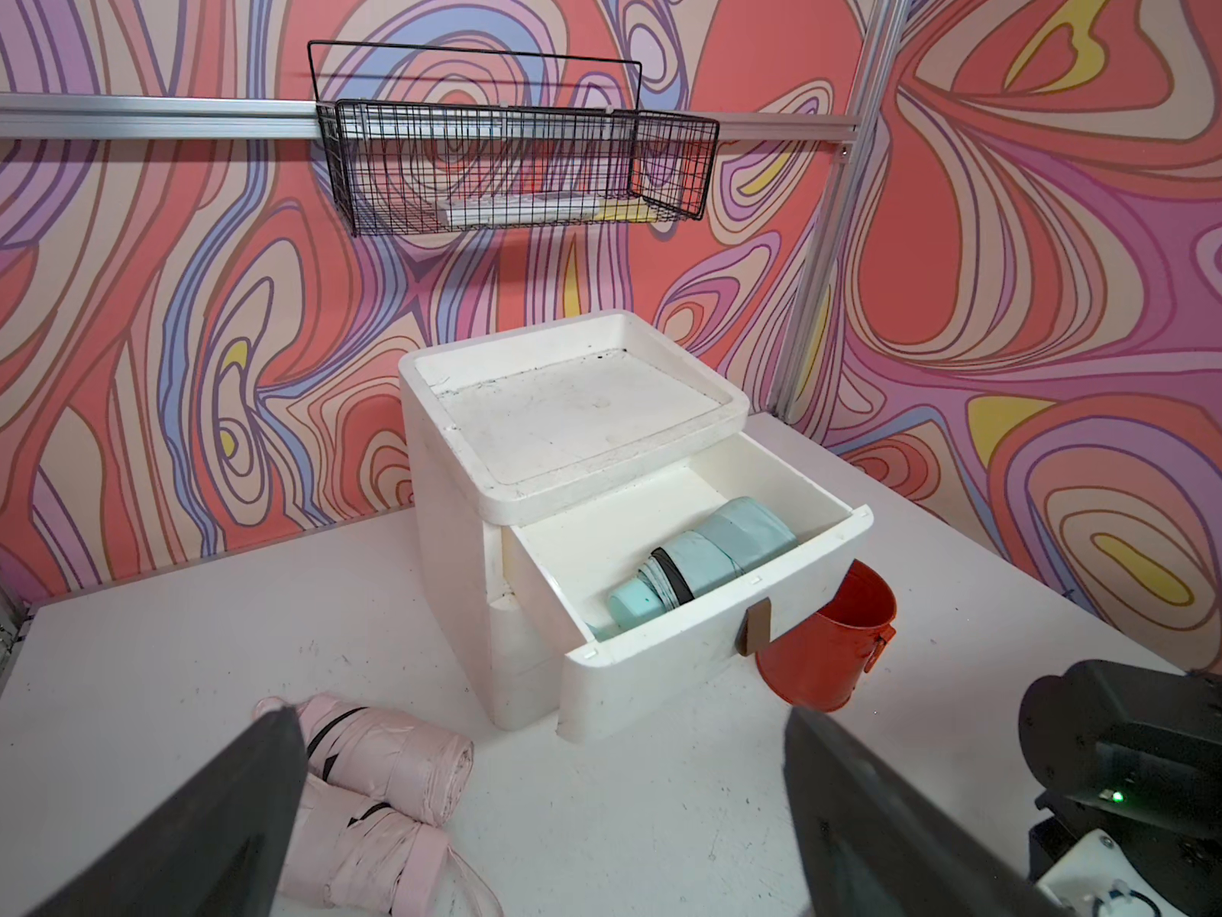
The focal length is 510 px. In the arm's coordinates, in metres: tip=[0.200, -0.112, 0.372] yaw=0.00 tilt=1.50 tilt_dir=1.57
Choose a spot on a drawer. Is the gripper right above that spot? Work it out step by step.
Drawer: at (573, 555)
Spot straight below the gripper: below the image
Gap right in the image ~ 0.032 m
Gap up in the image ~ 0.264 m
Image right, in the arm's axes = (cos(yaw), sin(yaw)) = (cos(0.00), sin(0.00)) = (1.000, 0.000)
Image up, in the arm's axes = (-sin(yaw), cos(yaw)) = (0.000, 1.000)
Move = gap right * image right + gap up * image up = 0.032 * (1.000, 0.000) + 0.264 * (0.000, 1.000) = (0.032, 0.264) m
Target = tip + move = (0.200, -0.112) + (0.032, 0.264) = (0.232, 0.152) m
Length of the move = sqrt(0.032**2 + 0.264**2) = 0.266 m
Lined up (within 0.02 m)? 0.266 >= 0.02, so no
